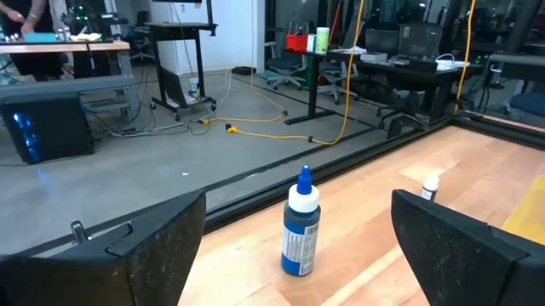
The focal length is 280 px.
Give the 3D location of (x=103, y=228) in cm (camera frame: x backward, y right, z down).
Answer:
(-147.5, -92.6, 39.1)

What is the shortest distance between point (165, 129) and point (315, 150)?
4.815ft

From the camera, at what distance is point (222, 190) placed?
5.957 feet

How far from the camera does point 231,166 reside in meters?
2.10

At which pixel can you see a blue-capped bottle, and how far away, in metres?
(300, 223), 0.247 metres

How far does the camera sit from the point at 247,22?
4547 millimetres

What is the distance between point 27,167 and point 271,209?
2441 mm

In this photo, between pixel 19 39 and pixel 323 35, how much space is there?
2338mm

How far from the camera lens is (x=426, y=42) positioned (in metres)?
2.82

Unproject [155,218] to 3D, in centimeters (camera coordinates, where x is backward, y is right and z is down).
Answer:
(-7.7, -3.4, 1.7)

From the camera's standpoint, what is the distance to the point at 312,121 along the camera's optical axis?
10.019ft

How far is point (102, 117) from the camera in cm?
287.3

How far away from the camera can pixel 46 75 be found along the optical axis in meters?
2.40

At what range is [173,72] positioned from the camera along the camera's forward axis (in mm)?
2718

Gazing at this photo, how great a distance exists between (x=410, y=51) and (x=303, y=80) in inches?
57.08

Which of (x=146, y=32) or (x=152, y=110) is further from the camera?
(x=152, y=110)

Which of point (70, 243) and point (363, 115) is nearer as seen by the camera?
point (70, 243)

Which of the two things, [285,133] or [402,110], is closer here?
[285,133]
